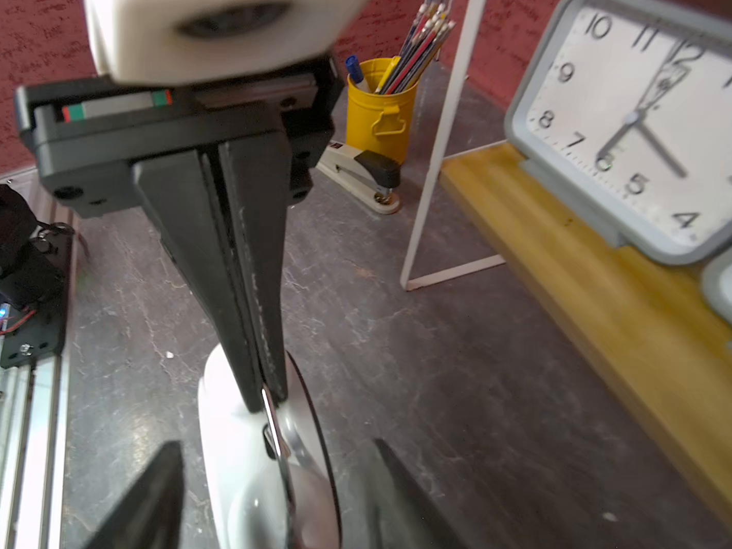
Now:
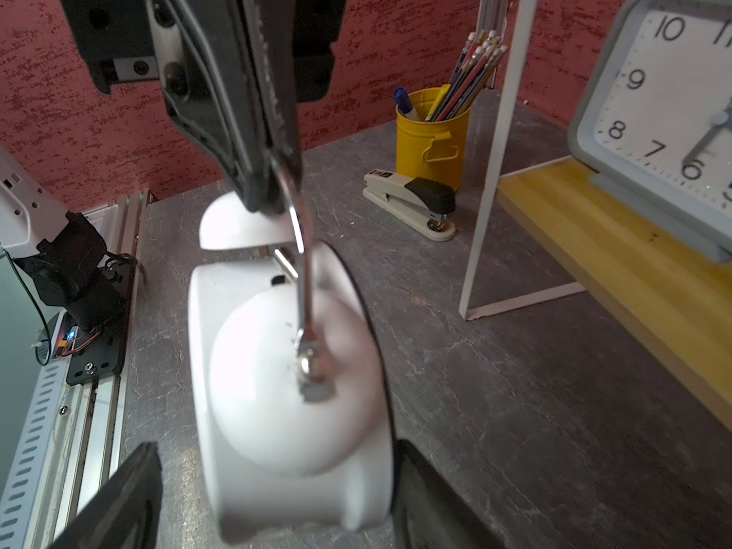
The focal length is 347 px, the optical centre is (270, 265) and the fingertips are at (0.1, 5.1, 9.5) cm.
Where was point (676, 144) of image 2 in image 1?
[593, 137]
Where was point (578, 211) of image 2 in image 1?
[508, 195]
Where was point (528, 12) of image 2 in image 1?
out of view
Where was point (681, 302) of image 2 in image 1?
[586, 282]
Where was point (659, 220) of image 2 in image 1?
[574, 206]
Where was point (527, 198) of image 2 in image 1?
[466, 180]
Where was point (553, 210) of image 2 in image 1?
[487, 193]
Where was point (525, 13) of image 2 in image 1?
out of view
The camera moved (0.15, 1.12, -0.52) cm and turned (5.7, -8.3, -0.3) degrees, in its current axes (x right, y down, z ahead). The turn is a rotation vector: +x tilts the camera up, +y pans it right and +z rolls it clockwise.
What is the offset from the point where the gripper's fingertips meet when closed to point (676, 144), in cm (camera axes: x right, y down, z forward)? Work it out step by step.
In image 1: (593, 137)
Lens distortion: small, but non-square pixels can throw off triangulation
Estimated depth ≈ 19.1 cm
Right of the camera ≈ 22.5 cm
Down from the camera ≈ -6.2 cm
From the fingertips = (right, down, depth) - fingertips = (22.5, -6.2, 19.1) - (0.1, 5.1, 9.5) = (22.4, -11.3, 9.6) cm
Between the fingers? no
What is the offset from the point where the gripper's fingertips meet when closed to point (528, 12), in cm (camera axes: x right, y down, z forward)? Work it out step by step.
In image 1: out of view, so can't triangulate
Estimated depth ≈ 18.5 cm
Right of the camera ≈ 13.8 cm
Down from the camera ≈ -12.6 cm
From the fingertips = (right, down, depth) - fingertips = (13.8, -12.6, 18.5) - (0.1, 5.1, 9.5) = (13.7, -17.7, 9.0) cm
Between the fingers? no
